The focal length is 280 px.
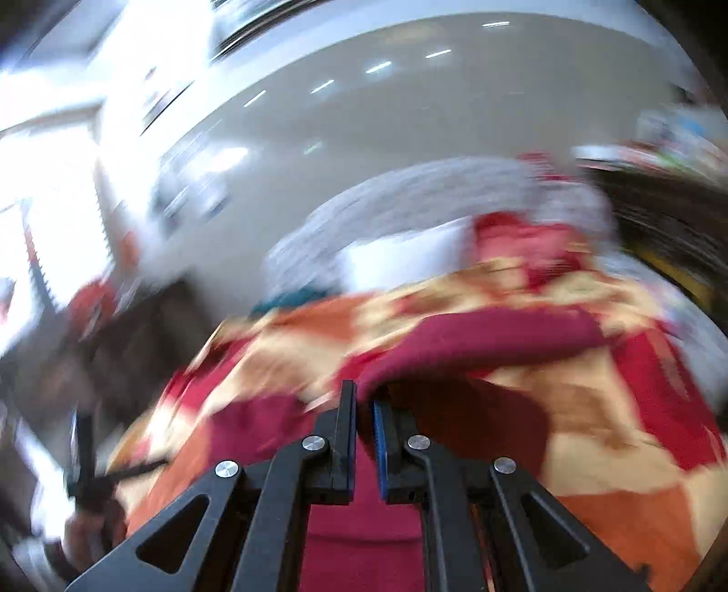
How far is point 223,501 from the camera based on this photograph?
2.01 inches

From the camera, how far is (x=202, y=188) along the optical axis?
1387mm

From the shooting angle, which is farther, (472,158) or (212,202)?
(212,202)

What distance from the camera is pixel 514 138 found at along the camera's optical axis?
86.4 cm

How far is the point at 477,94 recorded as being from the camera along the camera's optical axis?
83.5 centimetres

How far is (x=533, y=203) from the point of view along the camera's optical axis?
72.5 cm

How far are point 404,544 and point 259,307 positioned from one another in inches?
34.66

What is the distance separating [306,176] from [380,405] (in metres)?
1.33

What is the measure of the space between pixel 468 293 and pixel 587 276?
1.232 feet

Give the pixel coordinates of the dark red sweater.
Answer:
(482, 337)

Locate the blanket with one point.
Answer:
(591, 410)

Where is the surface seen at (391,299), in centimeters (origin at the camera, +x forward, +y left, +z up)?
(57.4, -6.6, 2.9)

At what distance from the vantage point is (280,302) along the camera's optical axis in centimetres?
92.1

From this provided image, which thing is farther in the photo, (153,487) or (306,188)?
(306,188)

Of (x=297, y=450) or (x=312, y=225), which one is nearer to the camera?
(x=297, y=450)

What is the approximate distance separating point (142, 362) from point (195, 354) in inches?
20.90

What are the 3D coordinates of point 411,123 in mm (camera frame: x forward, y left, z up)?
(973, -223, 806)

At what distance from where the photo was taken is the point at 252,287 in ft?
5.26

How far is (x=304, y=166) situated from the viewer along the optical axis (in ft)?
3.89
